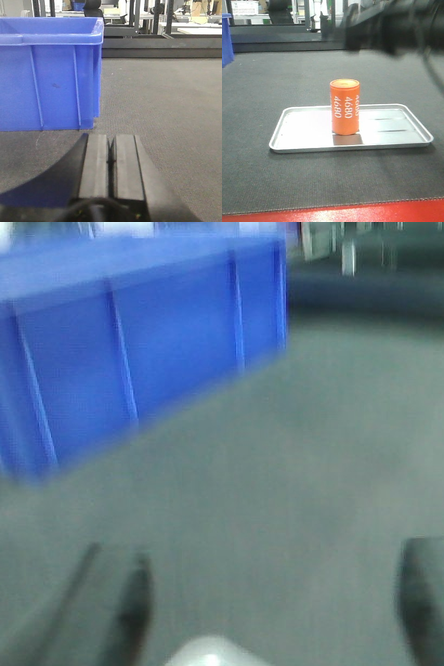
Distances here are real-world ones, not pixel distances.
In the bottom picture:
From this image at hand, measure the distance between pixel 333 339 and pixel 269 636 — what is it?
609 mm

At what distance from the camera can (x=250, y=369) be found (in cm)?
73.3

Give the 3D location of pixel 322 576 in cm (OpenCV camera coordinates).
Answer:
(6.9, 9.0, 36.3)

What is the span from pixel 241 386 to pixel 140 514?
0.960 ft

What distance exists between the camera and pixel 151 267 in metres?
0.548

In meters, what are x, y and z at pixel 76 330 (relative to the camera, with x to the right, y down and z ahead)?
(-0.132, -0.104, 0.500)

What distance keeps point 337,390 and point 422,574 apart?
0.585 metres

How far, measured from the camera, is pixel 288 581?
0.362 m

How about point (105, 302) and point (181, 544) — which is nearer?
point (181, 544)

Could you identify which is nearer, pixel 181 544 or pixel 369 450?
pixel 181 544

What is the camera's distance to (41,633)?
8.1 cm

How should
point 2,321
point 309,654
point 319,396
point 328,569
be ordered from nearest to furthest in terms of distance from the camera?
1. point 309,654
2. point 328,569
3. point 2,321
4. point 319,396

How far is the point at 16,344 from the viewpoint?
1.506 feet

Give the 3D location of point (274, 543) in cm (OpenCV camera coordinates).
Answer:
(3.9, 7.4, 40.0)

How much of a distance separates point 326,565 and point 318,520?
0.182 ft

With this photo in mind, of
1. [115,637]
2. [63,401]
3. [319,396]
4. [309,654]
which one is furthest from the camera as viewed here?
[319,396]

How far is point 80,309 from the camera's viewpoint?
49.7cm

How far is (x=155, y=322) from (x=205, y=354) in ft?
0.318

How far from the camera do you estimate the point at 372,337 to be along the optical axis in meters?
0.829

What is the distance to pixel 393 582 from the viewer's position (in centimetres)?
35.0

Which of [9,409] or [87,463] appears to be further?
[87,463]

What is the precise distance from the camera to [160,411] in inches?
24.22

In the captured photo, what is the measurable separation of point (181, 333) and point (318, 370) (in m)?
0.212
